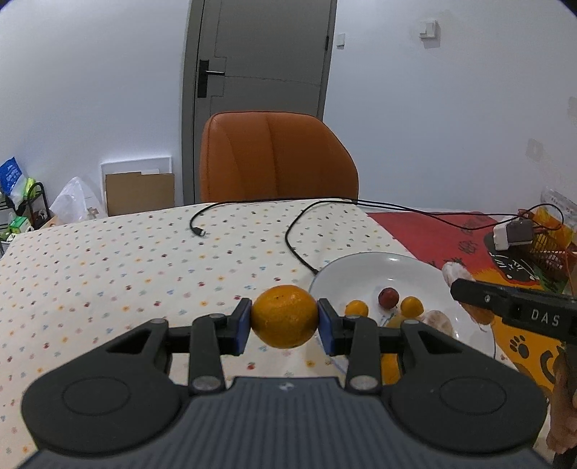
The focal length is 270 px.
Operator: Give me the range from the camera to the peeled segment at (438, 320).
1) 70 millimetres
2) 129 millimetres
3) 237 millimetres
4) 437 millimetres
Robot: 3)
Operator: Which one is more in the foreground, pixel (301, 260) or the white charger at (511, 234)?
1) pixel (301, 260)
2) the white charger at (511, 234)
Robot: 1)
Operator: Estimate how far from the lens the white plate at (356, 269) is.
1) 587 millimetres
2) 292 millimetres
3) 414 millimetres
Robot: 2)
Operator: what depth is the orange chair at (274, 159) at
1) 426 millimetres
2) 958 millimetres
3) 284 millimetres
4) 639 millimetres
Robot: 4)
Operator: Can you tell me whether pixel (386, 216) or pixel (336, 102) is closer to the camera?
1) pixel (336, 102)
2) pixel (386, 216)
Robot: 2)
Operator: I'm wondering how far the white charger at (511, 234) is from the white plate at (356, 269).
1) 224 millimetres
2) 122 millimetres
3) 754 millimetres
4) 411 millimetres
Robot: 4)
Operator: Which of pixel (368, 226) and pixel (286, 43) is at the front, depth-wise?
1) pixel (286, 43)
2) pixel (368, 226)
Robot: 2)
